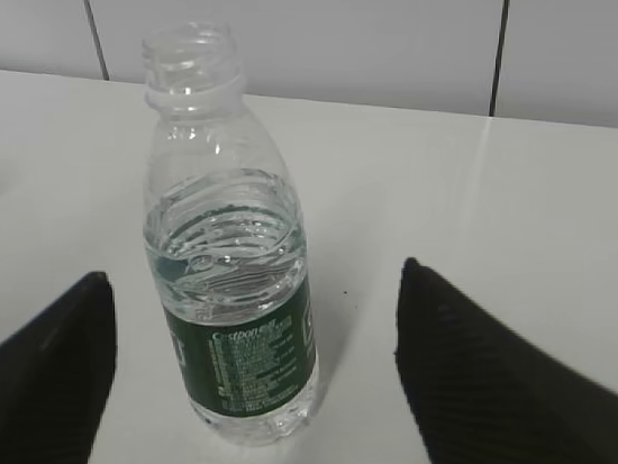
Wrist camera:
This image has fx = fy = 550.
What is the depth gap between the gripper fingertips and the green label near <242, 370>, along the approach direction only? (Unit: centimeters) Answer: 6.2 centimeters
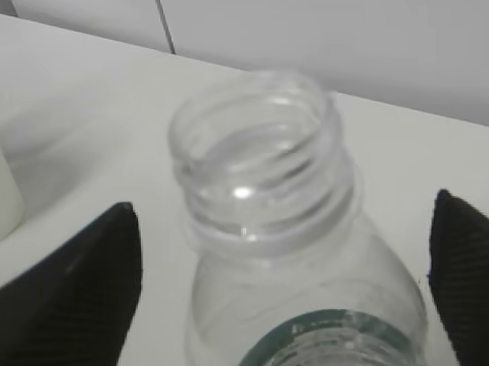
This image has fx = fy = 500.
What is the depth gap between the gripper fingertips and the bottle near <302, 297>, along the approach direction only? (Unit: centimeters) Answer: 9.6 centimeters
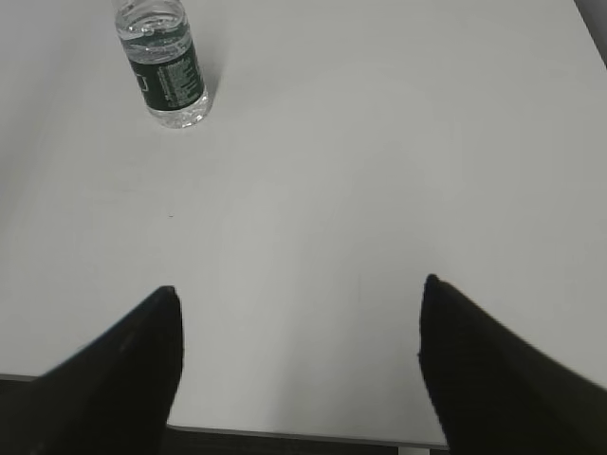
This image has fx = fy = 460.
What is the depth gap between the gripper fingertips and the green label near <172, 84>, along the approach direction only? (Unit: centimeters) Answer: 33.7 centimeters
